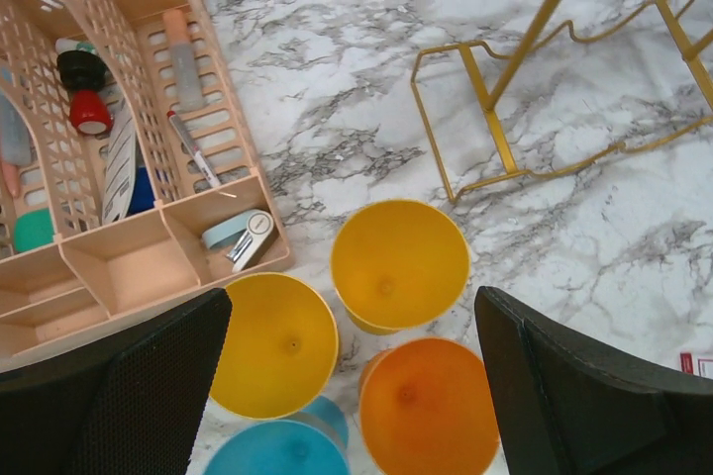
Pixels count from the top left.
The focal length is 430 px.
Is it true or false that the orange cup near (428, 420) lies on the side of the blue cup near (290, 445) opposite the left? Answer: True
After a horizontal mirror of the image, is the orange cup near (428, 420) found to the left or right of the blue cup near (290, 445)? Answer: Left
